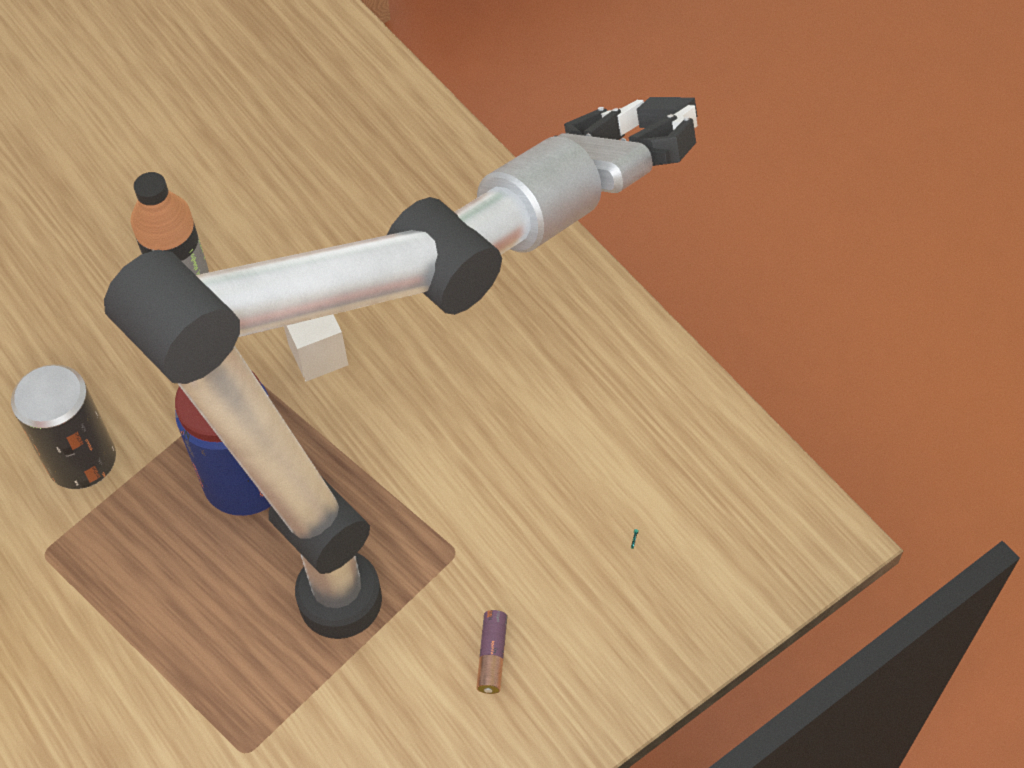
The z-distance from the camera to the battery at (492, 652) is 1.36m.
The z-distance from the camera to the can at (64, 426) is 1.38m.
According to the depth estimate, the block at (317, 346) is 1.49m from the camera.
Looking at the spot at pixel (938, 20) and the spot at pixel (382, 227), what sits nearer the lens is the spot at pixel (382, 227).
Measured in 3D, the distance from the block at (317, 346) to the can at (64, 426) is 0.25m.
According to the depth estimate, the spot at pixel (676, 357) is 1.54m from the camera.
